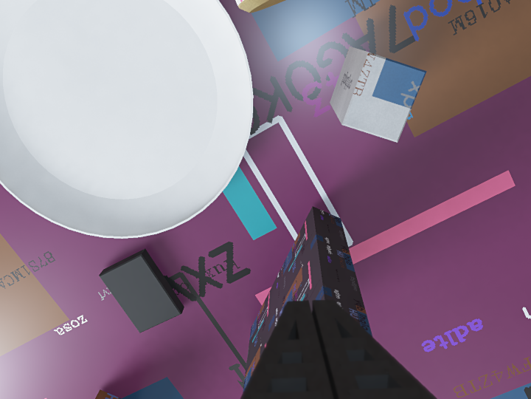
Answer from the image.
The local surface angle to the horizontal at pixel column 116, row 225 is 31°.
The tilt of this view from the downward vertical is 20°.
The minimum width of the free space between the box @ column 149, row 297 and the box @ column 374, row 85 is 16.1cm.
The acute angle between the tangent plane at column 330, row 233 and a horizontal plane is 90°.
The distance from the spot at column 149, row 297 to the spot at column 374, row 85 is 21.4cm.
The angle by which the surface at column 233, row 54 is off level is 28°.
